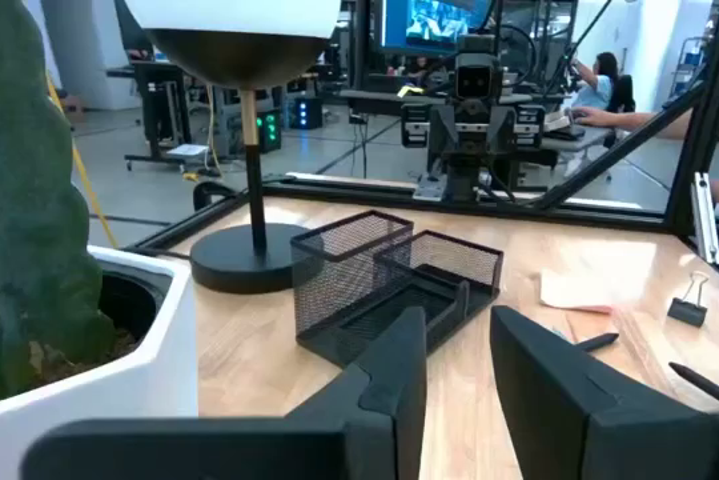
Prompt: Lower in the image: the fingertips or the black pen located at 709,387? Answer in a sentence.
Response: In the image, the black pen located at 709,387 appears lower than the fingertips.

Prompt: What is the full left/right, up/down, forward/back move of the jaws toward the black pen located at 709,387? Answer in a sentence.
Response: I'd say 220 millimetres right, 164 millimetres down and 181 millimetres forward.

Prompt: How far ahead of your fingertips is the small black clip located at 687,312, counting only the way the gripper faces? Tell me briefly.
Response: Something like 303 millimetres.

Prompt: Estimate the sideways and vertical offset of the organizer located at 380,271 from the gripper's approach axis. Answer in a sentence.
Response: To line the gripper up with the organizer located at 380,271 in its own frame, it should move 45 millimetres left and 112 millimetres down.

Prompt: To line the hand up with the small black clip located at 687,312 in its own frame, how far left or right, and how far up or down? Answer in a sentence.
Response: To center the small black clip located at 687,312 on the tool axis, the gripper moves 276 millimetres right and 166 millimetres down.

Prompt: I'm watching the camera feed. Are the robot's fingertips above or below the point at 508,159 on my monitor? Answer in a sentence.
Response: In the shot, the robot's fingertips are below the point at 508,159.

